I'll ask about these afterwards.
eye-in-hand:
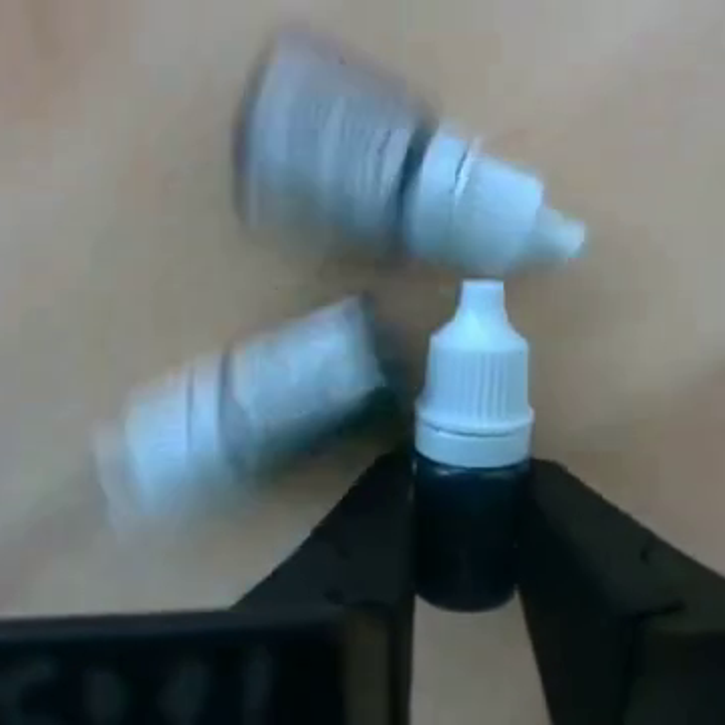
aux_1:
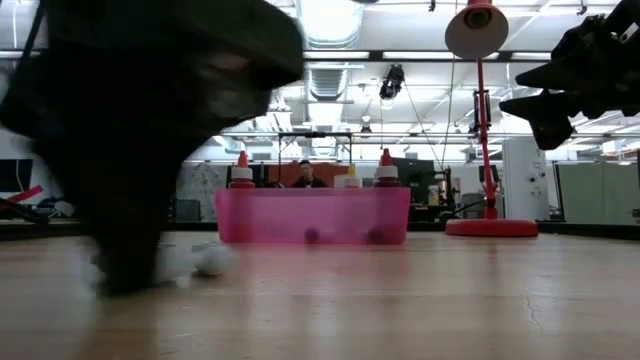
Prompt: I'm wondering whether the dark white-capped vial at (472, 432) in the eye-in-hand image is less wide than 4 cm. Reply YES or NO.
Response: YES.

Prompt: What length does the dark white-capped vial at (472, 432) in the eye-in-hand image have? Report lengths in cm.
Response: Around 4.6 cm long.

